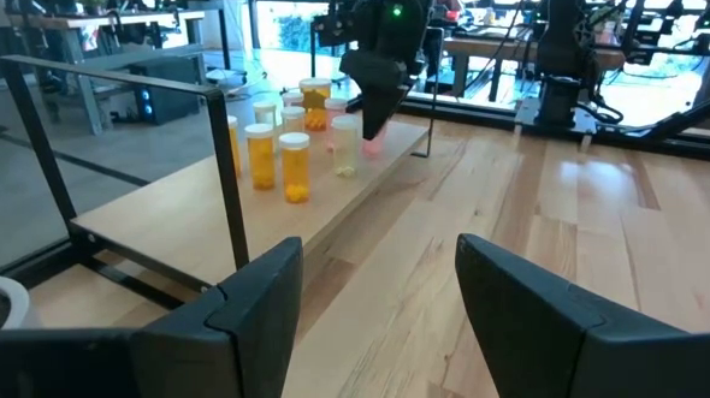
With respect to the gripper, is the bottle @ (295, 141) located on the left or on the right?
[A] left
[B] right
[A]
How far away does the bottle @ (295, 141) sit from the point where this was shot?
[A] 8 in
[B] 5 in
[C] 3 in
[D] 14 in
[D]
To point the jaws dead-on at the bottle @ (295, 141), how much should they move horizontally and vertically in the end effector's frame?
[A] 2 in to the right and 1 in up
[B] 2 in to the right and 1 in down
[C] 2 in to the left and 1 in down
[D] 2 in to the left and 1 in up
[C]
